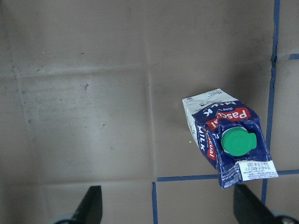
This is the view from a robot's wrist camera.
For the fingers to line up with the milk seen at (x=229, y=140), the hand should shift 2.9 inches right.
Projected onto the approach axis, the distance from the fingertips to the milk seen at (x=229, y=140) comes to 3.2 inches.
